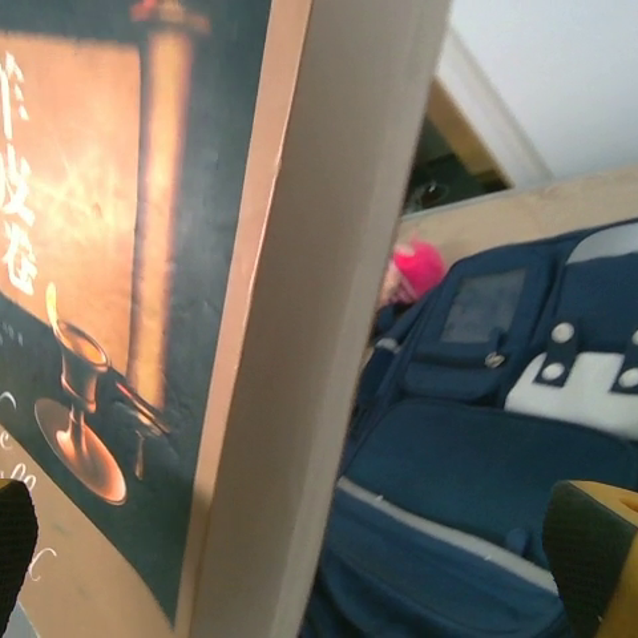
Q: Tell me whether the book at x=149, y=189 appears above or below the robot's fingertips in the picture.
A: In the picture, the book at x=149, y=189 is above the robot's fingertips.
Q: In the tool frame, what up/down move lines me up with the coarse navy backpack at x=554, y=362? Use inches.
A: The up/down move of the end effector in its own frame that lines it up with the coarse navy backpack at x=554, y=362 is 5.6 in down.
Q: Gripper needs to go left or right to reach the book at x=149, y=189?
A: Relative to the gripper, the book at x=149, y=189 is on the left.
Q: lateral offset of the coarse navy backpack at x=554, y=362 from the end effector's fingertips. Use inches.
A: In the left-right direction, the coarse navy backpack at x=554, y=362 is displaced from the claw by 8.2 in to the right.
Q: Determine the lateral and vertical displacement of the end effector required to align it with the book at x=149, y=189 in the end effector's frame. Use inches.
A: Aligning the claw with the book at x=149, y=189 in the tool frame takes 0.9 in to the left and 2.1 in up.
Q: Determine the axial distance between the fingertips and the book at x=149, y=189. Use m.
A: The along-axis distance from the fingertips to the book at x=149, y=189 works out to 0.016 m.
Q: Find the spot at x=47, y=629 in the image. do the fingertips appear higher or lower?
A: In the image, the fingertips appear higher than the spot at x=47, y=629.
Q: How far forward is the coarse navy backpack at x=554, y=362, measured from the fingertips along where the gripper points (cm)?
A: Measured along the approach axis, the fingertips are short of the coarse navy backpack at x=554, y=362 by 28.1 cm.
